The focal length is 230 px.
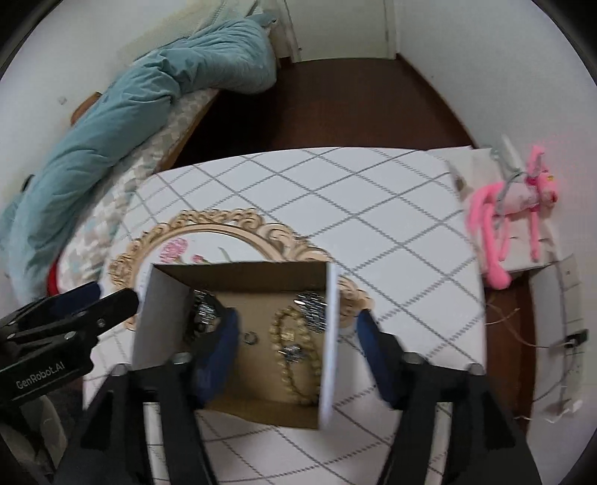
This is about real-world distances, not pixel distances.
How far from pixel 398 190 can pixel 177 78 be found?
0.68 m

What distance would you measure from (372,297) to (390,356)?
0.454ft

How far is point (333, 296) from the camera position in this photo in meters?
0.15

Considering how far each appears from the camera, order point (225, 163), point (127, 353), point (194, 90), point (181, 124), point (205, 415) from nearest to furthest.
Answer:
point (205, 415)
point (127, 353)
point (225, 163)
point (181, 124)
point (194, 90)

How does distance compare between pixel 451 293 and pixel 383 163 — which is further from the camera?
pixel 383 163

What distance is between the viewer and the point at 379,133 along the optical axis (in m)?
0.94

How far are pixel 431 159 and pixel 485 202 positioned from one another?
37.7 cm

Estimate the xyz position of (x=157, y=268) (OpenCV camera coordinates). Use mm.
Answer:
(-141, 15, 202)

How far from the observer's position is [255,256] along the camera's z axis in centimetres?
25.9

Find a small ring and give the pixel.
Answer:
(250, 337)

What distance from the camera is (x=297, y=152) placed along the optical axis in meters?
0.32

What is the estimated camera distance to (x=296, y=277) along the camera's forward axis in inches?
7.64

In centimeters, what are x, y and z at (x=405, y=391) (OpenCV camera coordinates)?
(3.9, 5.0, 6.5)

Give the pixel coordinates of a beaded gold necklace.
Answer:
(294, 354)

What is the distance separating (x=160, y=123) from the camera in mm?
460

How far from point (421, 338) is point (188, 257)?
0.29 meters

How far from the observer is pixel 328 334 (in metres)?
0.14

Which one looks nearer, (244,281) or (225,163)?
(244,281)

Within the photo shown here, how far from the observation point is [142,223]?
33.0cm
